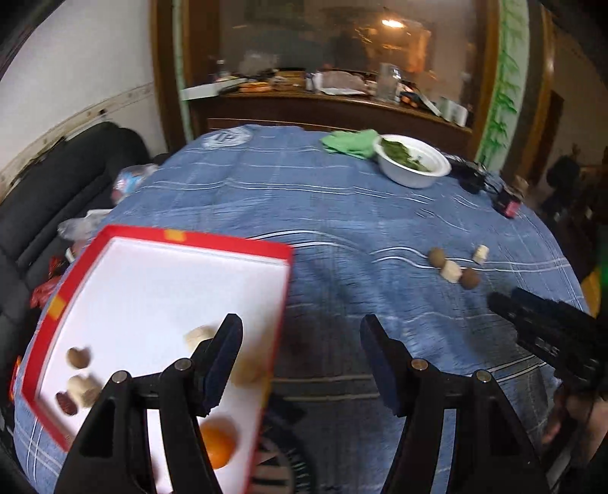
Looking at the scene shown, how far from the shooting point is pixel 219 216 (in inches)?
10.42

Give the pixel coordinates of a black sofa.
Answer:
(45, 189)

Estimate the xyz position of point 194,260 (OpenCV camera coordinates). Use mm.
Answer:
(-109, 3, 222)

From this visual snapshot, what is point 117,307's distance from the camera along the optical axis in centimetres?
17.5

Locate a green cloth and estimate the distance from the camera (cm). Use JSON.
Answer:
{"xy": [351, 142], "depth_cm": 44.1}

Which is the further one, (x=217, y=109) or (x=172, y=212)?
(x=217, y=109)

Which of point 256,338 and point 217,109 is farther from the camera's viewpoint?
point 217,109

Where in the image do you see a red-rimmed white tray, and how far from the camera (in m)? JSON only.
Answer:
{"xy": [231, 241], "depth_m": 0.216}

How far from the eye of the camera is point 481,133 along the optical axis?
20.18 inches

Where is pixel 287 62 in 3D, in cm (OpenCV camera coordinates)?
(-5.6, -80.8, 72.4)

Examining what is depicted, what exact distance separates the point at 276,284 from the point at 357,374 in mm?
104

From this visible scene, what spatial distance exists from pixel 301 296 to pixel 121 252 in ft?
0.729

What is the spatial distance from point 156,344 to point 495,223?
49.8 centimetres

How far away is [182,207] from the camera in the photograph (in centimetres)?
29.4

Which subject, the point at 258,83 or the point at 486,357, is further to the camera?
the point at 258,83

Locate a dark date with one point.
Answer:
(66, 402)

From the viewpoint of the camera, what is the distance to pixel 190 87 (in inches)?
27.55

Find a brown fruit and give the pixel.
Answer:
(78,357)

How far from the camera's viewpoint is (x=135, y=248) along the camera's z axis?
229 mm

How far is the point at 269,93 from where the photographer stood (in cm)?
64.5

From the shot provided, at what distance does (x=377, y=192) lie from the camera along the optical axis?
33.1 centimetres

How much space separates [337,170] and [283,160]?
0.099m
